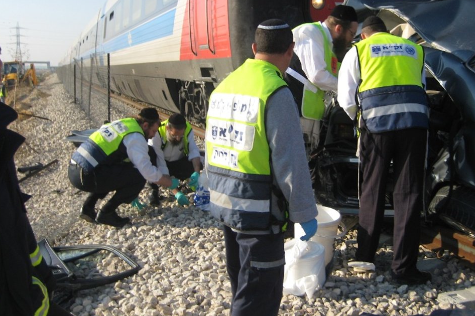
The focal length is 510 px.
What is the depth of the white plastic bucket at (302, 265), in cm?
321.7
